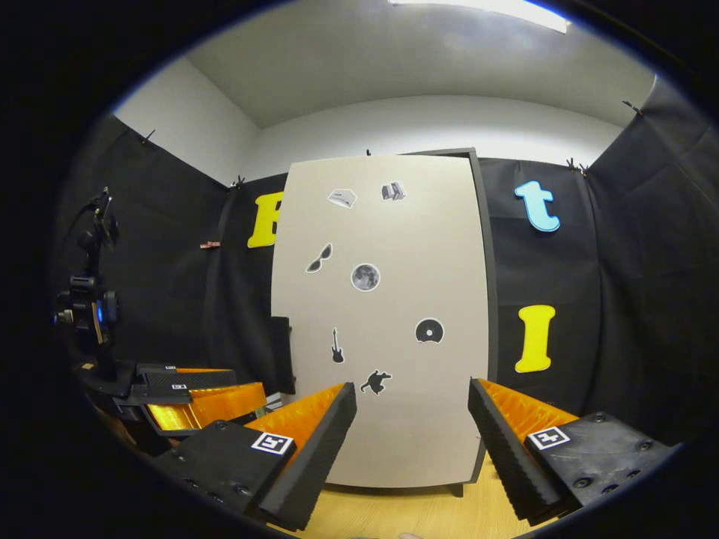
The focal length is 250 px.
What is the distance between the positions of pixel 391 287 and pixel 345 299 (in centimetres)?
8.8

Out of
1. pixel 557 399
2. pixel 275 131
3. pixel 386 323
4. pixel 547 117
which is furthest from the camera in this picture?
pixel 275 131

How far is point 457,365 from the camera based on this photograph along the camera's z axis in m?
0.33

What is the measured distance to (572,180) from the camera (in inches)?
30.92

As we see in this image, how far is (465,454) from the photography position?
28.9 centimetres

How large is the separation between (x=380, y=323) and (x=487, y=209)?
299 millimetres

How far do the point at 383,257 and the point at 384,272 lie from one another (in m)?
0.03

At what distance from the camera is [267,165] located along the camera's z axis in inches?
56.86

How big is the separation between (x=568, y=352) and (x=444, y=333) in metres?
0.85

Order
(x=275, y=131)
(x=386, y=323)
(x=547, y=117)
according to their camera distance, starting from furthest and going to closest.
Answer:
(x=275, y=131) → (x=547, y=117) → (x=386, y=323)

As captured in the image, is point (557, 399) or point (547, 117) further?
point (547, 117)

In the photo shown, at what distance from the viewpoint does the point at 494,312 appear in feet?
1.09

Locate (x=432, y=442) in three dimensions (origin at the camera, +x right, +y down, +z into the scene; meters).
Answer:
(0.113, 0.361, 0.315)

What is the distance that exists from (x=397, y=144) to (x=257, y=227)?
0.91 meters

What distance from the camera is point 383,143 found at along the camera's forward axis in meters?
1.22

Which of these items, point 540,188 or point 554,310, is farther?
point 540,188

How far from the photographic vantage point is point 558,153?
2.894ft

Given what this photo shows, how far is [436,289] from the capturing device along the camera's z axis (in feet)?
1.23

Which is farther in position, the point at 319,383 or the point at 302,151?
the point at 302,151

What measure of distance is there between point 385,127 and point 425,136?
0.925 ft

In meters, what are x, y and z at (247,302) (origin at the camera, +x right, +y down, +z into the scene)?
(-0.549, 0.174, 1.066)

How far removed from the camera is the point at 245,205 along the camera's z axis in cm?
123.0

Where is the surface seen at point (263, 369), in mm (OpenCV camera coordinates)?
(-471, 513, 973)
